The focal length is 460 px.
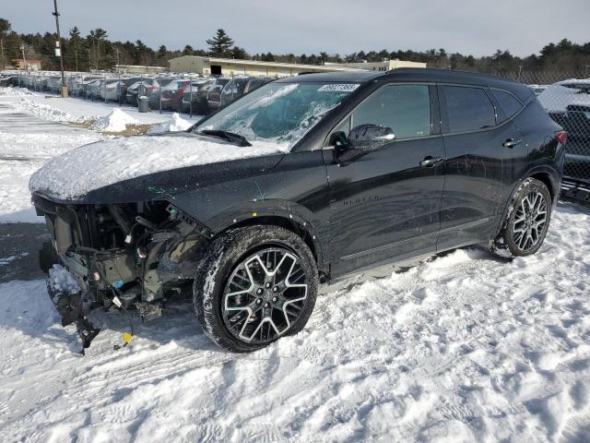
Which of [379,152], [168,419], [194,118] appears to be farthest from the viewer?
[194,118]

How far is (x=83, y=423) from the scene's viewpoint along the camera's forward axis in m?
2.40

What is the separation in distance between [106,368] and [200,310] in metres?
0.71

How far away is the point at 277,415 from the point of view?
8.02ft

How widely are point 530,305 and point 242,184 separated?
2601 millimetres

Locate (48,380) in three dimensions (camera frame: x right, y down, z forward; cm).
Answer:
(-150, 97, 276)

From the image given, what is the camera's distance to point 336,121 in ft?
10.8

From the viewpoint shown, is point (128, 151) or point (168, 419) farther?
point (128, 151)

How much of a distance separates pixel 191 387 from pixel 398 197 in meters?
2.04

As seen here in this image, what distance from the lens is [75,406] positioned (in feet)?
8.32

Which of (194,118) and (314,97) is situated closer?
(314,97)

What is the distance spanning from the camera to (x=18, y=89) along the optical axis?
46188 millimetres

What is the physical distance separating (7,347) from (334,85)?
304cm

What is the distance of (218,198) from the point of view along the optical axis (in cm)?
277

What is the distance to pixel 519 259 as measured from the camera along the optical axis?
15.6 ft

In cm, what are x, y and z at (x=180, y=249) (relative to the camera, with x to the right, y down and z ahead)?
(-72, 18, 287)

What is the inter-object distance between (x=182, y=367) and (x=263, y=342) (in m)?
0.54

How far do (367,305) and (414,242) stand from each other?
662 mm

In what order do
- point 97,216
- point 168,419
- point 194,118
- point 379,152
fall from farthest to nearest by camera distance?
point 194,118 > point 379,152 > point 97,216 > point 168,419

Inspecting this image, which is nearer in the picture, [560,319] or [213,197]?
[213,197]

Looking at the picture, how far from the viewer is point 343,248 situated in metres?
3.37

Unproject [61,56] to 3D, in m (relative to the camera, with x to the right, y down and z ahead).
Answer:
(-17.36, -12.23, 33.81)

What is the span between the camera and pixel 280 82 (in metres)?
4.34
